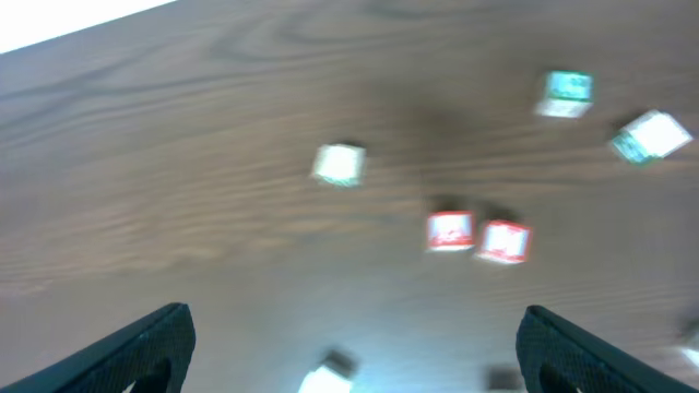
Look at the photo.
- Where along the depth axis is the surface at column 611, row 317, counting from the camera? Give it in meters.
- Estimated at 0.29 m.
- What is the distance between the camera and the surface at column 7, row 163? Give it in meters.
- 0.46 m or so.
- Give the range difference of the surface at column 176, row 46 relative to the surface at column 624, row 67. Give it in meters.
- 0.11 m more distance.
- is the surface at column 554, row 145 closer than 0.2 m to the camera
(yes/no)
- No
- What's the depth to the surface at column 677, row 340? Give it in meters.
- 0.28 m from the camera.
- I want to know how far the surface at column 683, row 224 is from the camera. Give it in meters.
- About 0.30 m from the camera.
